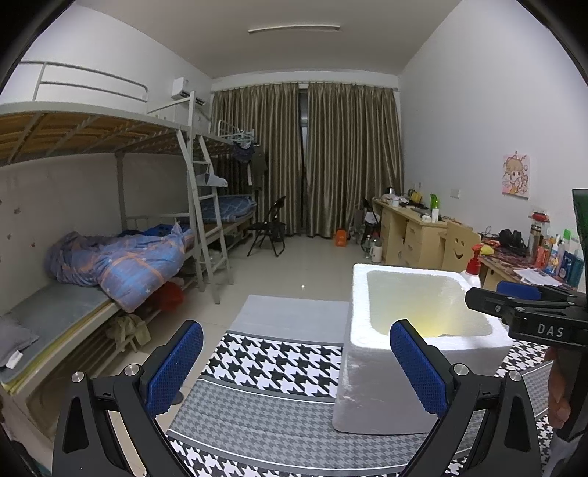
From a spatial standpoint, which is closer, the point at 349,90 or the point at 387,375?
the point at 387,375

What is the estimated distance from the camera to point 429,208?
91.46 inches

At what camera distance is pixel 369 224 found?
296.6cm

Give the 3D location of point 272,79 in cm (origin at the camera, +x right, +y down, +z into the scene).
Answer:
(-39.1, -299.5, 297.4)

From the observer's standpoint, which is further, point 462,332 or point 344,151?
point 344,151

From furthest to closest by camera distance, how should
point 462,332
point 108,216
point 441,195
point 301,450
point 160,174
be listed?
point 160,174
point 441,195
point 108,216
point 462,332
point 301,450

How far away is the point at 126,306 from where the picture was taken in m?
0.909

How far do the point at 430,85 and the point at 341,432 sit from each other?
3242mm

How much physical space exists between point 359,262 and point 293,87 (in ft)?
9.829

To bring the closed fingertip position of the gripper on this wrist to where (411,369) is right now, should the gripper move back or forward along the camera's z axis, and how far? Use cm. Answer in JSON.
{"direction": "back", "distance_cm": 5.0}

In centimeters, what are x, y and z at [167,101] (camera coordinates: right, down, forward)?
(-170.7, -206.3, 212.9)

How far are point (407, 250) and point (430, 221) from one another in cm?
42.2

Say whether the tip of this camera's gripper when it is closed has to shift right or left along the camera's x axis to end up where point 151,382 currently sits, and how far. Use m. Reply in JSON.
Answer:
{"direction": "left", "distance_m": 0.050}

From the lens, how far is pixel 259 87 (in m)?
3.031

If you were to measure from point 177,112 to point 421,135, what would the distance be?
339.6 centimetres

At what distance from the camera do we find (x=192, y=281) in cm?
197.8

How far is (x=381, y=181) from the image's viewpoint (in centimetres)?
337.7

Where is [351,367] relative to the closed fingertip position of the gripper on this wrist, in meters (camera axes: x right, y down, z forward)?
(0.046, 0.058, 0.038)

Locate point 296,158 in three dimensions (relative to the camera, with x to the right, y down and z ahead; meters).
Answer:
(0.008, -1.570, 3.402)

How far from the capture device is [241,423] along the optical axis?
0.725 feet

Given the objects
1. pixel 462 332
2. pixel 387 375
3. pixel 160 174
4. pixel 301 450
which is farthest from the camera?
pixel 160 174

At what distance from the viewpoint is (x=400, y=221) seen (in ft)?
7.533

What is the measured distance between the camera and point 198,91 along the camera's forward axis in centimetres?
273.1

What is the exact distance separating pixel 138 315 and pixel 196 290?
74.6 centimetres

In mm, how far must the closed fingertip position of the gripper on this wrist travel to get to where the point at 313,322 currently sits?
325

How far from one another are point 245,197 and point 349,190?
166.3 centimetres

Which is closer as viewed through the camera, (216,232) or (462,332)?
(462,332)
